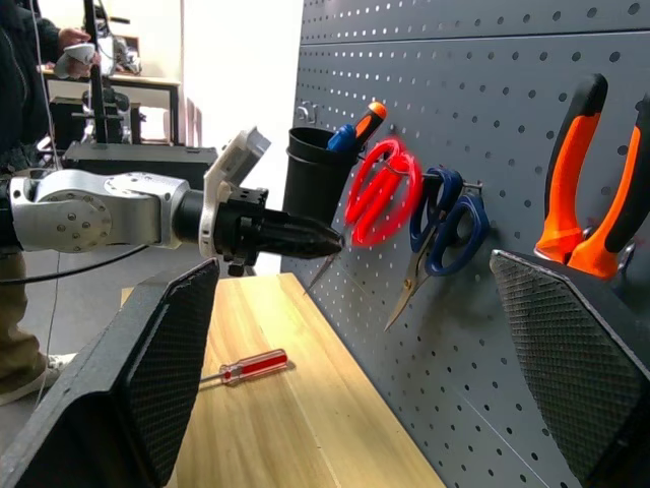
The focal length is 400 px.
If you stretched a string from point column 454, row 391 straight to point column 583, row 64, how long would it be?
approximately 11 in
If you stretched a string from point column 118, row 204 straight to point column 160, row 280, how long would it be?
approximately 11 in
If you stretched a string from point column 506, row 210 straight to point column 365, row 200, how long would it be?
approximately 5 in
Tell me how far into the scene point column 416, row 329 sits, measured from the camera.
approximately 17 in
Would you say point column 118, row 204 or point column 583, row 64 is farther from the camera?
point column 118, row 204
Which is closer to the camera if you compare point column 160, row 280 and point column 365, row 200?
point column 160, row 280
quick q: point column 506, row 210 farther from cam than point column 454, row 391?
no
